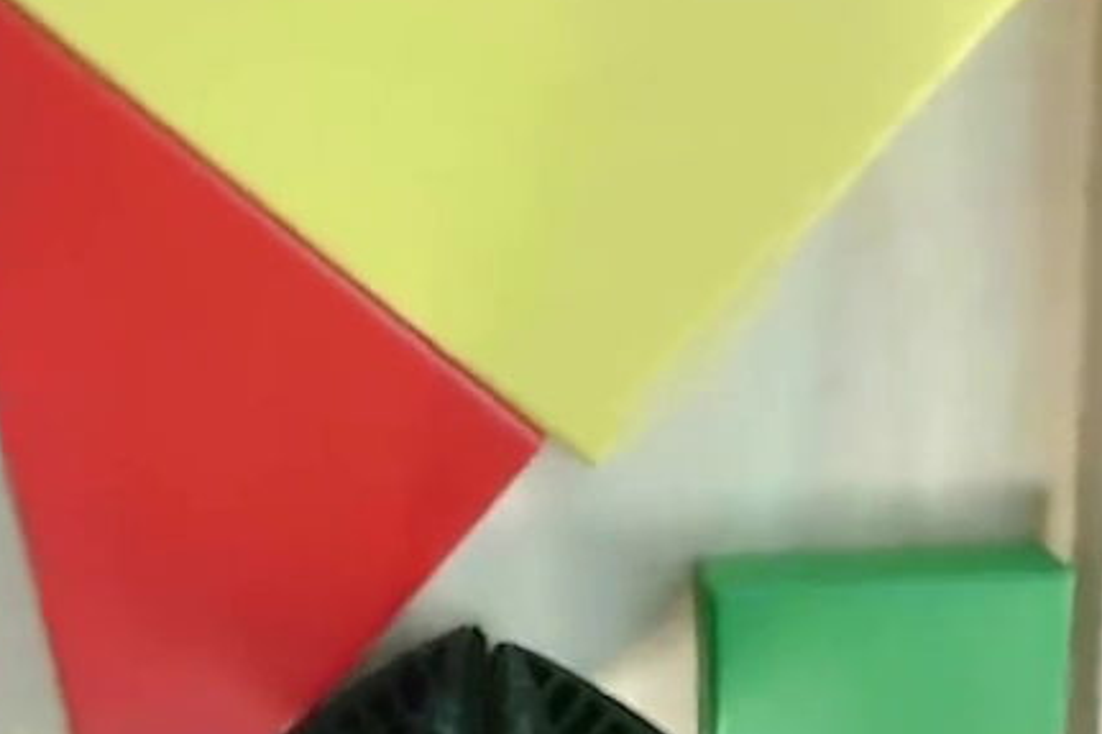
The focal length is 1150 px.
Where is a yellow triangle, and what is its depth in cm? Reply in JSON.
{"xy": [553, 106], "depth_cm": 9.7}
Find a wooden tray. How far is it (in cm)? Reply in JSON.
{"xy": [1008, 305], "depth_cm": 11.0}
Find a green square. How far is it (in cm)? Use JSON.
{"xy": [883, 684], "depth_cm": 11.2}
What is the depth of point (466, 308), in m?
0.101
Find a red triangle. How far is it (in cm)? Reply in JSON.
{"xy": [246, 464], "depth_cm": 10.6}
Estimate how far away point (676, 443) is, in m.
0.114
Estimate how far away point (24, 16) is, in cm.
9.4
